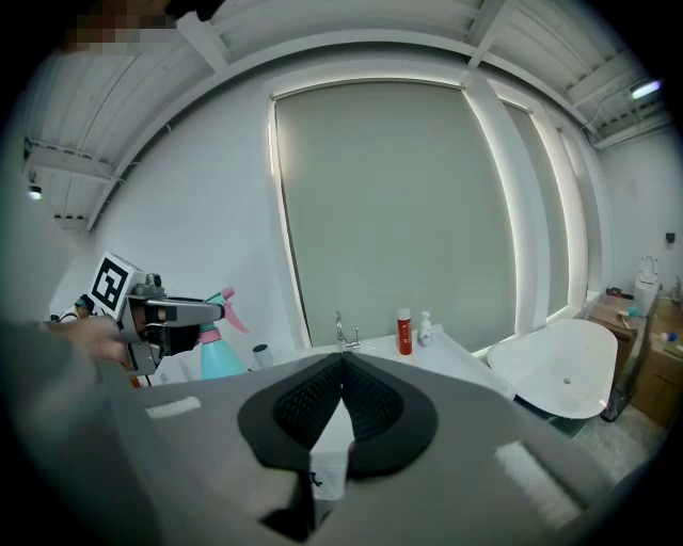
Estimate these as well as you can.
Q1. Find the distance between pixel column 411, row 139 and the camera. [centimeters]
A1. About 79.2 centimeters.

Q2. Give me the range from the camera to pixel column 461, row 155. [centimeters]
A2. About 78.6 centimeters.

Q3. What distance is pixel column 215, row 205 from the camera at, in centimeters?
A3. About 73.0 centimeters.

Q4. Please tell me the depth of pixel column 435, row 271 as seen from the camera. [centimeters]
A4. About 87.4 centimeters.

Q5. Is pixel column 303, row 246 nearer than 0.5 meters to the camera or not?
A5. No.

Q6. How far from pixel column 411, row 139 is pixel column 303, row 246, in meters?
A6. About 0.954 meters.

